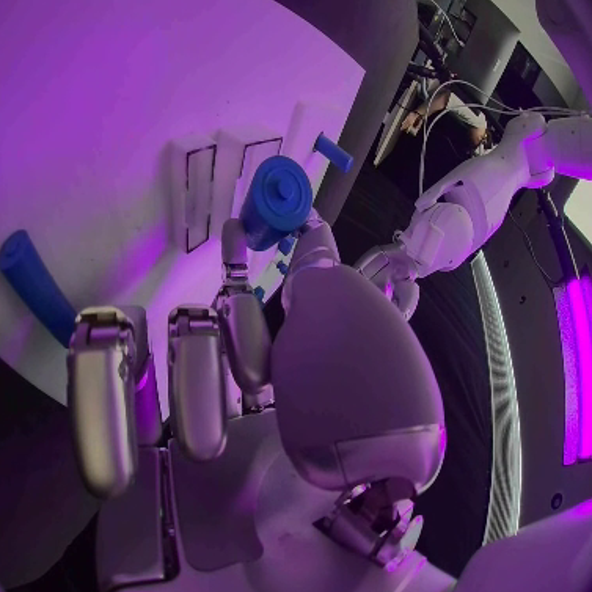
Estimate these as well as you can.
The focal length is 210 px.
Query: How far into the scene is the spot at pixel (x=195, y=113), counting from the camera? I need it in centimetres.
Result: 8 centimetres
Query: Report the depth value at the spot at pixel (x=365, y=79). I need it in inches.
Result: 9 inches
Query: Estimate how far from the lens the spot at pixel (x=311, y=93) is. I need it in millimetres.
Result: 155 millimetres
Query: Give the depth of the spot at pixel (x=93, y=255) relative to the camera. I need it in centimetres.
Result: 7 centimetres
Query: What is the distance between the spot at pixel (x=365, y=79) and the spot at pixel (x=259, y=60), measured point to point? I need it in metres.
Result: 0.24 metres
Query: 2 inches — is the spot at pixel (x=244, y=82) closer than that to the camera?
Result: No
